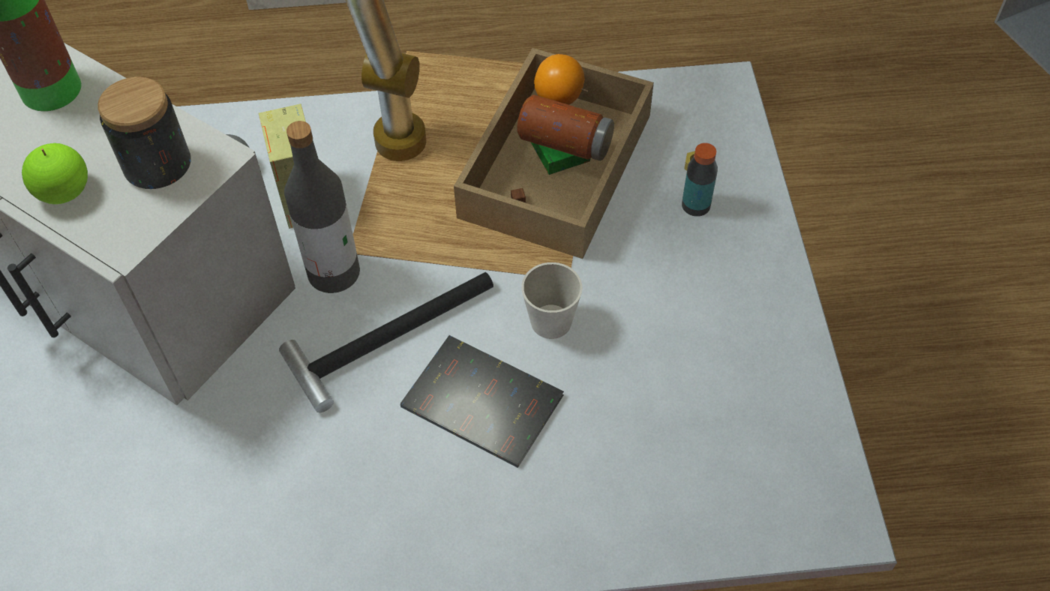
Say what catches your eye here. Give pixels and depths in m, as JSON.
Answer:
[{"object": "bottle", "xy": [700, 181], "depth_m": 1.676}, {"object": "jar", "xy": [144, 133], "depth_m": 1.326}]

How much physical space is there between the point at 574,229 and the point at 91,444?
70.8 cm

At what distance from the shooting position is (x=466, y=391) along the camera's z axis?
1.567m

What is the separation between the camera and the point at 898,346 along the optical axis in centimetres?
249.3

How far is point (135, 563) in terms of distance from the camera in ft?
4.747

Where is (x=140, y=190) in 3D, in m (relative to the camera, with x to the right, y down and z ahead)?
(-0.460, -0.125, 1.405)

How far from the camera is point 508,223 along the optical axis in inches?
66.98

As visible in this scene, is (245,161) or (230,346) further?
(230,346)

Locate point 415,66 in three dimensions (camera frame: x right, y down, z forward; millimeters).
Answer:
(-158, -330, 1694)

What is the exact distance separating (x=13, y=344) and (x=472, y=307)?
0.638 metres

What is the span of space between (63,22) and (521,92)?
177.5 cm

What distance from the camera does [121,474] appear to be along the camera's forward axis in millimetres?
1515

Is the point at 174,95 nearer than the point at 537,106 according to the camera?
No

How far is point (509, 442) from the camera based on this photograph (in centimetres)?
152.5

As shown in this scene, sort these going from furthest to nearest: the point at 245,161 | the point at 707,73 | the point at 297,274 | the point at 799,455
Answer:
1. the point at 707,73
2. the point at 297,274
3. the point at 799,455
4. the point at 245,161

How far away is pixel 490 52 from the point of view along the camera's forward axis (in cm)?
299.4

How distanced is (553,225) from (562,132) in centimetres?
15.3

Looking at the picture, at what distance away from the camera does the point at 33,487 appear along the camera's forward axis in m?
1.506
